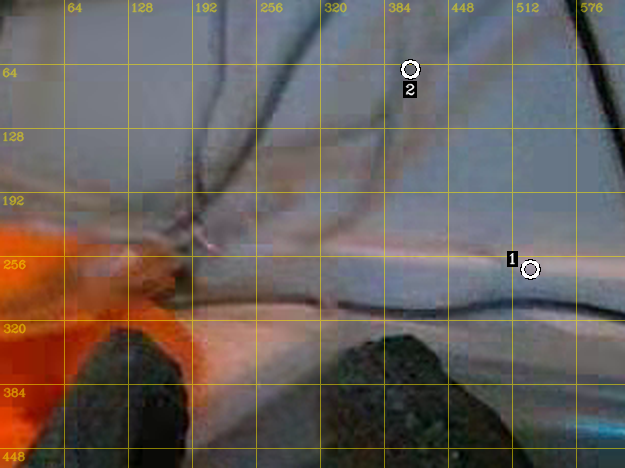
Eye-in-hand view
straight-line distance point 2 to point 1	12 centimeters
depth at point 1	42 centimeters
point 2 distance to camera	43 centimeters
